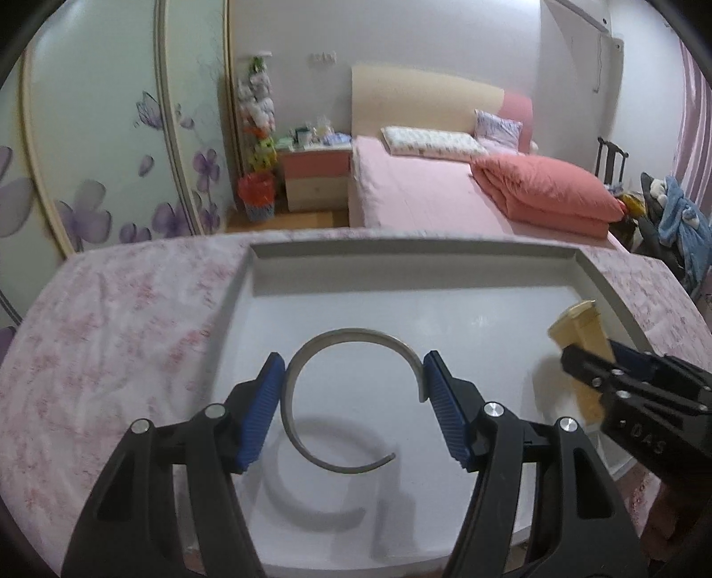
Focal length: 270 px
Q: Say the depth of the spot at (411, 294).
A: 21.1 cm
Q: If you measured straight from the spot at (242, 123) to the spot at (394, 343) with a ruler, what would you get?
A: 202.0 cm
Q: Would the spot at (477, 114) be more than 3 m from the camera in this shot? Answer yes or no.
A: no
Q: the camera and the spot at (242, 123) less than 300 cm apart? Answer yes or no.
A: yes
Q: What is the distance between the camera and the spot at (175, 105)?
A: 89.4 cm
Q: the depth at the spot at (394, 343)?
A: 12.6 cm
